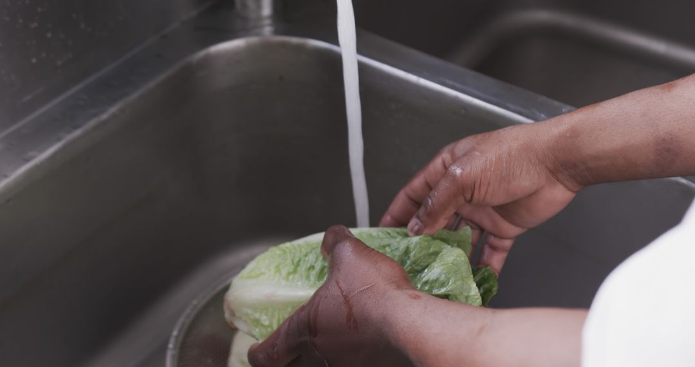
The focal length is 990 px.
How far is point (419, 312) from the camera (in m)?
0.642
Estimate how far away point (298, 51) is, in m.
0.937
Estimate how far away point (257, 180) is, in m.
1.021
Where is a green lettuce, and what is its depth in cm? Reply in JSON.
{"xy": [310, 272], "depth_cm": 80.9}
